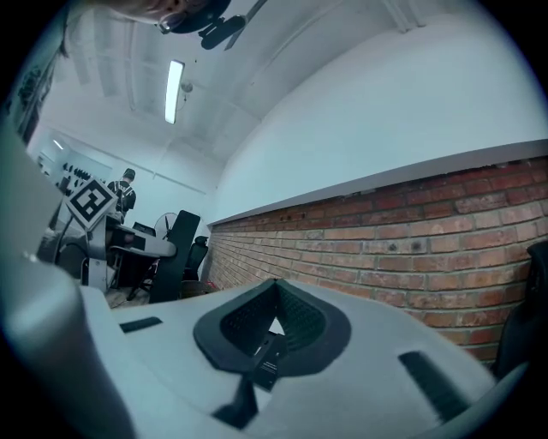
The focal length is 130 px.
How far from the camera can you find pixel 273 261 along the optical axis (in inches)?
32.84

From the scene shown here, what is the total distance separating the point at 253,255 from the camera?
105.1 centimetres

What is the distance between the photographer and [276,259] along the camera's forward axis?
811mm

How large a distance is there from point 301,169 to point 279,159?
31.5cm

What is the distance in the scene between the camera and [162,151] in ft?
7.399

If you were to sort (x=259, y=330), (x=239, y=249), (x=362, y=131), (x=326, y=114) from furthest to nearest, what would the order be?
1. (x=239, y=249)
2. (x=326, y=114)
3. (x=362, y=131)
4. (x=259, y=330)

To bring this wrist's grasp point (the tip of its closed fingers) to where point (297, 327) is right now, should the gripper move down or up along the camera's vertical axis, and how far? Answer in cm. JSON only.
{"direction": "down", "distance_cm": 2.6}

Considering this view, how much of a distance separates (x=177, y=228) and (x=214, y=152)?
3416 mm

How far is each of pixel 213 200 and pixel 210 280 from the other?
1.754 meters

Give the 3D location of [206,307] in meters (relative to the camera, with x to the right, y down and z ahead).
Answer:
(-0.041, 0.055, 0.063)

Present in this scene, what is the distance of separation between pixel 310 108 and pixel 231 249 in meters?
1.596

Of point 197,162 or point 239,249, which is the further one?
point 197,162

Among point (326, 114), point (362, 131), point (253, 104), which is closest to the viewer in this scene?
point (362, 131)

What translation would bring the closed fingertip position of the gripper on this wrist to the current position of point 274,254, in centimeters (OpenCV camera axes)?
(0.5, 19.8, 74.2)

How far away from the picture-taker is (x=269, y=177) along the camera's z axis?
0.951 m

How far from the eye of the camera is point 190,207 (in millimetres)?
2627

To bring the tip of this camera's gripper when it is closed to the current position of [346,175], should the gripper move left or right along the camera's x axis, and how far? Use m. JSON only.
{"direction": "right", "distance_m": 0.282}

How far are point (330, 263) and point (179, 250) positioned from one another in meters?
0.557

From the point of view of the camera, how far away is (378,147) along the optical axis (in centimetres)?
36.0

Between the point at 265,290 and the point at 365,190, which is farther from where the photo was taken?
the point at 365,190

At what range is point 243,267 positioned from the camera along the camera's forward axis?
1.108 metres

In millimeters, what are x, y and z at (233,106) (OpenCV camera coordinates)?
(-672, -1788, 1669)

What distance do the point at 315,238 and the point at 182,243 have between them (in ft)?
1.897

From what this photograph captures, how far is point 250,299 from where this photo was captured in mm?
76

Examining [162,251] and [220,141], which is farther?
[220,141]

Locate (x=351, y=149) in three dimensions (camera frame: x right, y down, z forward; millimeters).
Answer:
(318, -279, 454)

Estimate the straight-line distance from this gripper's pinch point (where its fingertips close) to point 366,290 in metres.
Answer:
0.487
